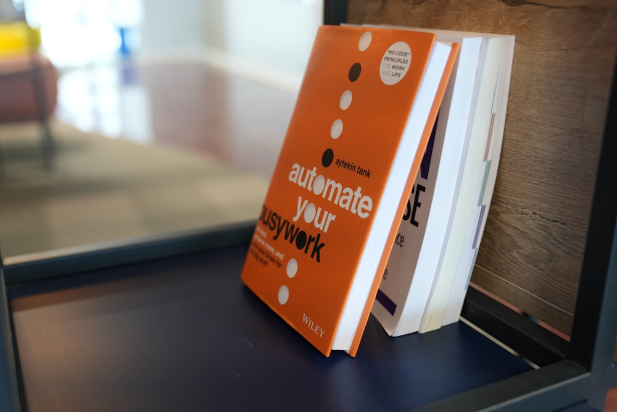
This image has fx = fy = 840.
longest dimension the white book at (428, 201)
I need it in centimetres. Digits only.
22.1
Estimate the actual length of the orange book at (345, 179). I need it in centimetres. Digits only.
22.5
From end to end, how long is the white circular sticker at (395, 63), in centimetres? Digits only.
3.2
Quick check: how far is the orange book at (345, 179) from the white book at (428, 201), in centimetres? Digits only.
6.2
